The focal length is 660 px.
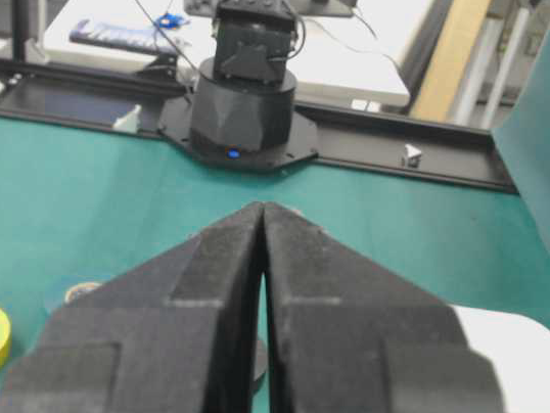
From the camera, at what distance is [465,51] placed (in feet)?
7.97

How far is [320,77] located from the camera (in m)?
1.25

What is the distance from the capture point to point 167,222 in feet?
2.20

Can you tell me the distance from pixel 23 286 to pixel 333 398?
527 mm

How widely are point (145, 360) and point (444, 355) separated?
1.39 inches

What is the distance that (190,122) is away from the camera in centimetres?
81.2

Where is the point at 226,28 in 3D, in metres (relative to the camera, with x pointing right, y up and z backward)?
(-0.053, 0.194, -0.719)

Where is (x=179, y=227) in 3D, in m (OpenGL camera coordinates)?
(-0.096, -0.021, -0.668)

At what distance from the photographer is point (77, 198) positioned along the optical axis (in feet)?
2.23

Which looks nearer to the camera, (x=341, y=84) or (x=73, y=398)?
(x=73, y=398)

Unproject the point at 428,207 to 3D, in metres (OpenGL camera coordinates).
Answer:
(0.184, -0.001, -0.797)

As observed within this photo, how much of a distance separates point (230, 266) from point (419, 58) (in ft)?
8.04

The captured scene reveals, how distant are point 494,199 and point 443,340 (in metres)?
0.81

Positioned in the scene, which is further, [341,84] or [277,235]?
[341,84]

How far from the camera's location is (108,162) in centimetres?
75.3

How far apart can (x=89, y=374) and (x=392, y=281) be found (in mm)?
46

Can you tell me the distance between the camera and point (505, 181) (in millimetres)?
896

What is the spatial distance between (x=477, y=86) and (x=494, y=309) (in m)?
2.21

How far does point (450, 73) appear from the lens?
246.3cm

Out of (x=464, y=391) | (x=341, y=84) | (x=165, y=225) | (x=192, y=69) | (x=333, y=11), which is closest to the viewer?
(x=464, y=391)

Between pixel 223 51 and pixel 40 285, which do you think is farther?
pixel 223 51

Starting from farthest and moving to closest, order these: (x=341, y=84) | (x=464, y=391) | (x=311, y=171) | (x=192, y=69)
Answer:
1. (x=341, y=84)
2. (x=192, y=69)
3. (x=311, y=171)
4. (x=464, y=391)

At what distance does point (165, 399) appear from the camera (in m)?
0.07
